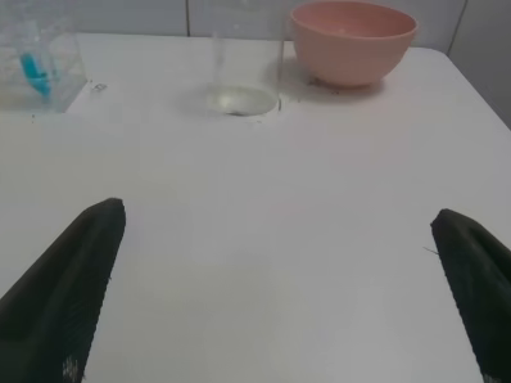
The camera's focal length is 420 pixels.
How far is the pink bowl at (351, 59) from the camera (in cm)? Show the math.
Actual size ≈ 12.6 cm
Edges: (294, 43), (408, 43)
Size in the image = 408 − 294 = 114 px
Depth = focal length × actual size ÷ size in the image = 420 × 12.6 ÷ 114 = 46.4 cm
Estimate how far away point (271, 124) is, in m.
0.45
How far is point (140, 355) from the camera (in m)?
0.24
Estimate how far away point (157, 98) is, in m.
0.48
